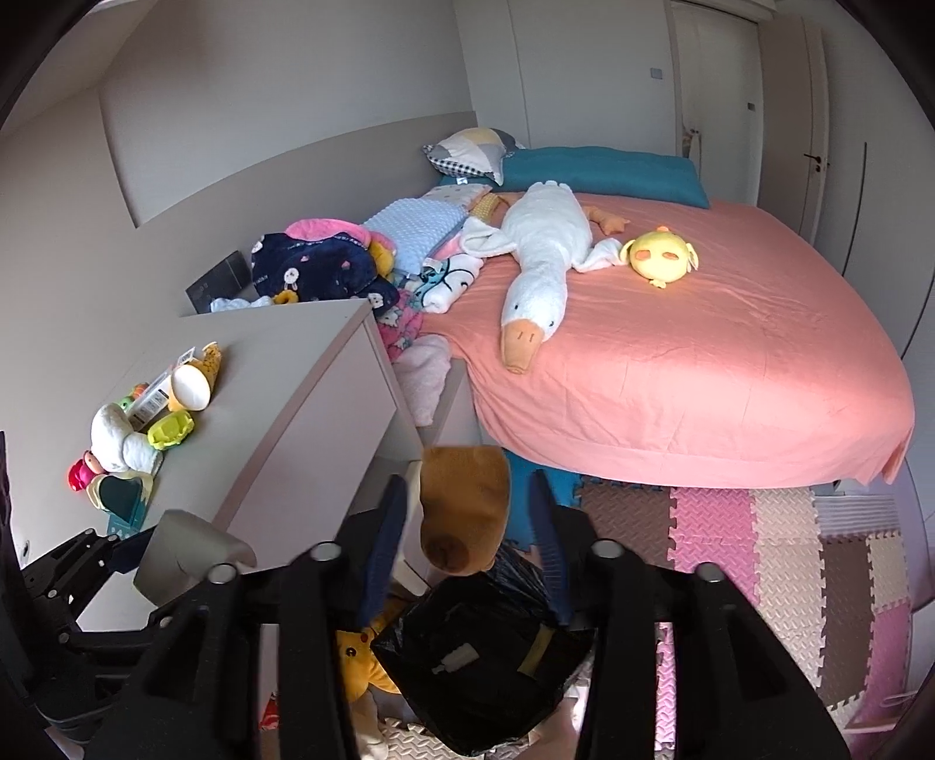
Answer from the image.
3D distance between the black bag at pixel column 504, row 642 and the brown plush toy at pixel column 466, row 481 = 0.789 m.
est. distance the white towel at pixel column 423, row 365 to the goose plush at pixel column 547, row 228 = 0.520 m.
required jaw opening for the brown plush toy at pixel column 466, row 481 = 0.028 m.
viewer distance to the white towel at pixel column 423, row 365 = 0.727 m.
